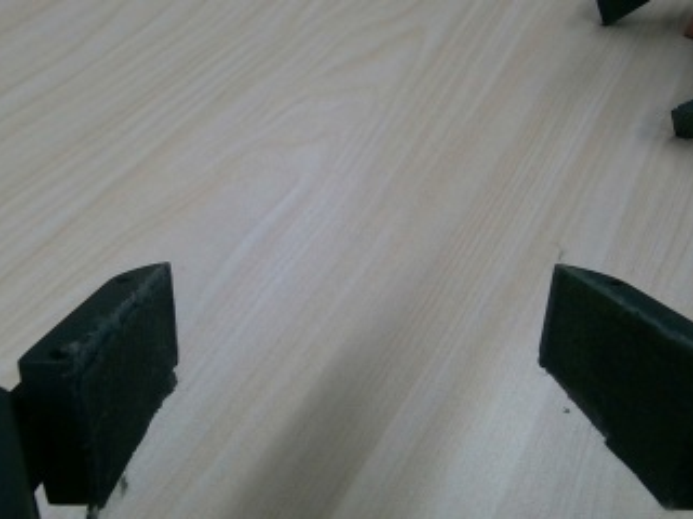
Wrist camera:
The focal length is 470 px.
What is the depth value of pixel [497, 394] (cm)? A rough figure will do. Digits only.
17
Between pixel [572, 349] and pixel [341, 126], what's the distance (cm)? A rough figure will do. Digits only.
16
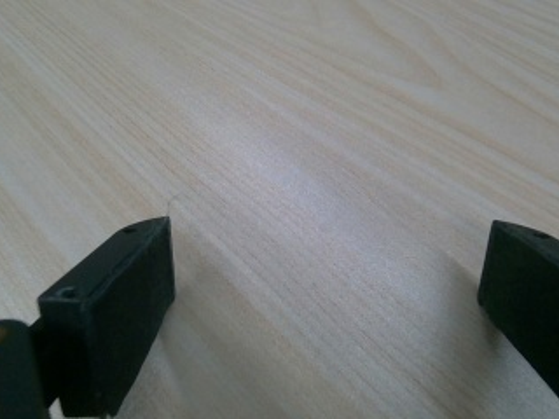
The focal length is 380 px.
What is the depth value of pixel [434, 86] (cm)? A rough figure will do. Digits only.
14
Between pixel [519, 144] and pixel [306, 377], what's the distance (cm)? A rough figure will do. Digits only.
10
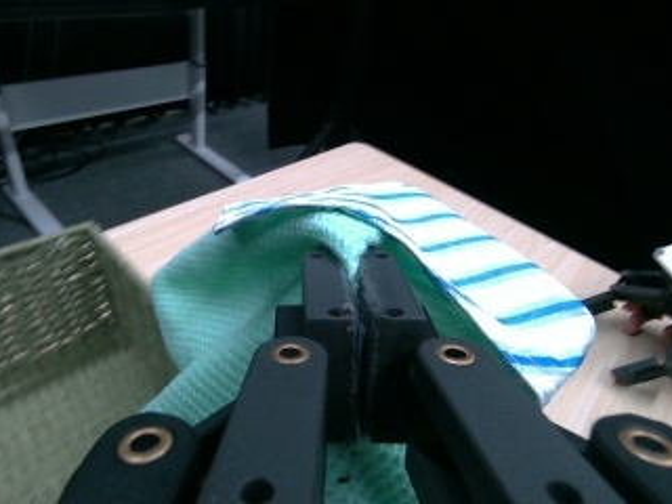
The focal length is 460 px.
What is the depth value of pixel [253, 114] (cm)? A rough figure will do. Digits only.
249
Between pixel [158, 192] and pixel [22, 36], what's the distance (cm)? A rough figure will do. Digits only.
67
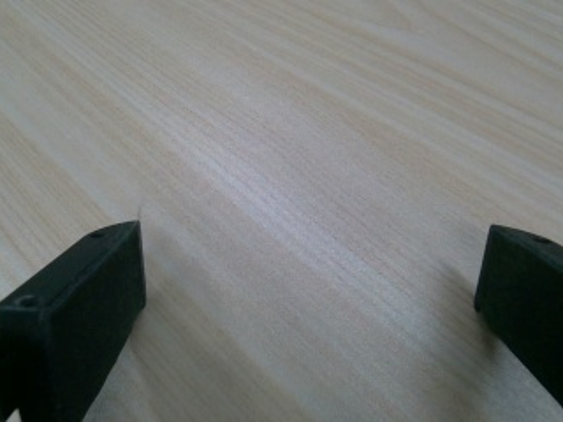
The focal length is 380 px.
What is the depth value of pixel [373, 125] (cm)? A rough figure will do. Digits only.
13
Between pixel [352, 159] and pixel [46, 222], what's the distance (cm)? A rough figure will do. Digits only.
9
